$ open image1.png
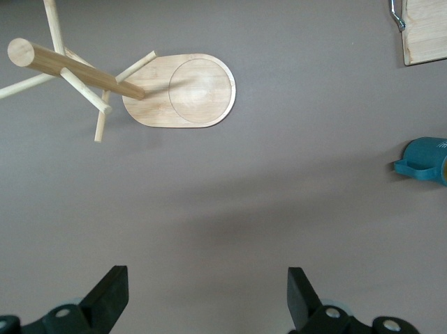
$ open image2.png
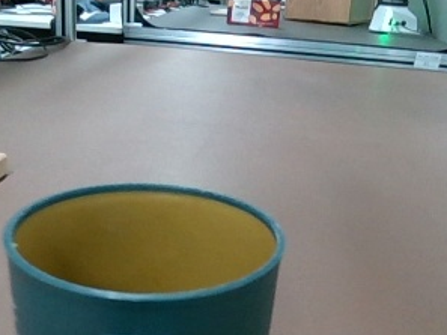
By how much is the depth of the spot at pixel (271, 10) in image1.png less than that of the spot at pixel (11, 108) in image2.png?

25.7cm

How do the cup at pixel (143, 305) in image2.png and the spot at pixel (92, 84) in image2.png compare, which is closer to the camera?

the cup at pixel (143, 305) in image2.png

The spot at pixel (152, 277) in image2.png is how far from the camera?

19.1cm

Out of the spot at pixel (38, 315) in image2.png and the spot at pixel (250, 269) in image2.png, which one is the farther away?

the spot at pixel (250, 269) in image2.png

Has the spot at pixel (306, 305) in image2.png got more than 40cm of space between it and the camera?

no

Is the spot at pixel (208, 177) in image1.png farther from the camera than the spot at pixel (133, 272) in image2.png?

yes

